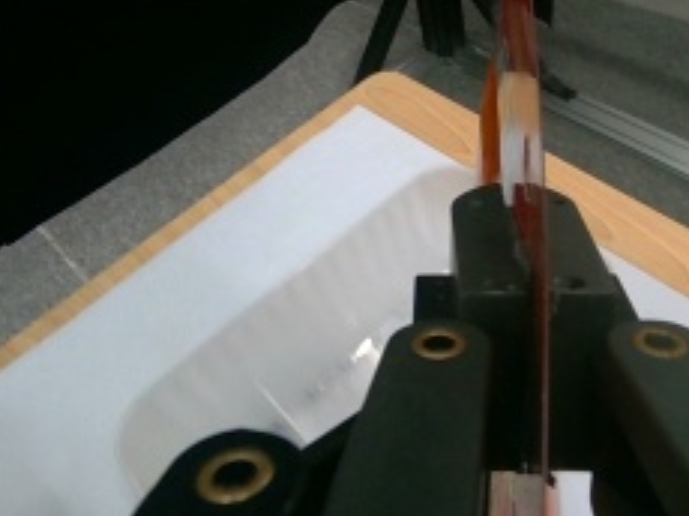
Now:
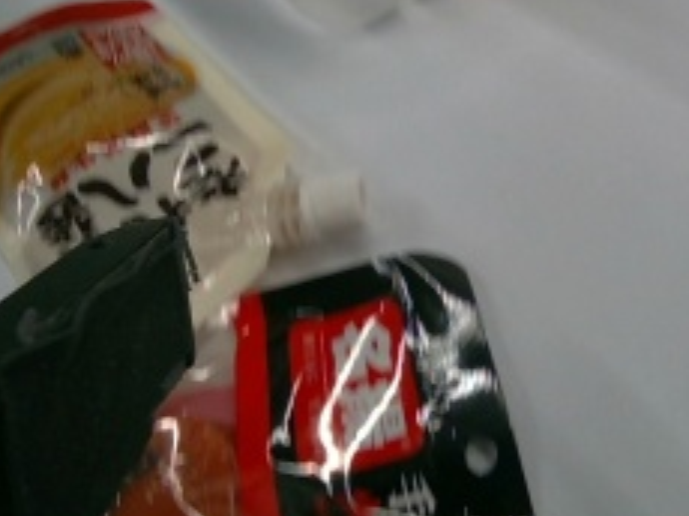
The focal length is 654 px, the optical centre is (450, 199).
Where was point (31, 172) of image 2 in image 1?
out of view
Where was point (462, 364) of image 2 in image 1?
out of view
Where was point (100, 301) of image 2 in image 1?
on the gripper
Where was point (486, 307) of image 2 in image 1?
out of view
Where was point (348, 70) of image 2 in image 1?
out of view
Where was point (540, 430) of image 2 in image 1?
out of view
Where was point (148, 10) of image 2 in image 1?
out of view
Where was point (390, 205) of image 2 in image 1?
out of view
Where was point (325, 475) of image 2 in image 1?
out of view
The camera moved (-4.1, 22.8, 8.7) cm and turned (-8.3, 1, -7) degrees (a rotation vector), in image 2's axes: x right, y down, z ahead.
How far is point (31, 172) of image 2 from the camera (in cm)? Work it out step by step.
In image 1: out of view, so can't triangulate
Depth by eye ~ 20.3 cm
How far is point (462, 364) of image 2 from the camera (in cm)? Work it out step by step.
In image 1: out of view, so can't triangulate
Depth by eye ~ 17.5 cm
